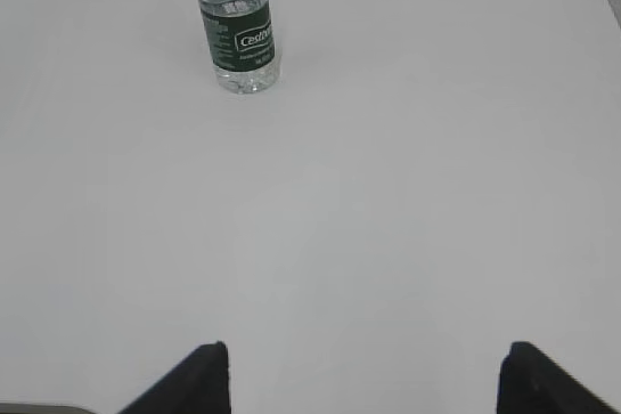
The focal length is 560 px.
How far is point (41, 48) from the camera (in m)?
0.57
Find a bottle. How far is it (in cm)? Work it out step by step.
Position in the image: (239, 41)
Edges: (209, 45), (273, 35)
Apparent size = sqrt((273 - 209)^2 + (45 - 35)^2) = 65 px
Real size ≈ 5.7 cm
Distance from the camera = focal length * real size / apparent size = 560 * 5.7 / 65 = 49.1 cm
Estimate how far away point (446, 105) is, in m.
0.53
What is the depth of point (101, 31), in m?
0.59
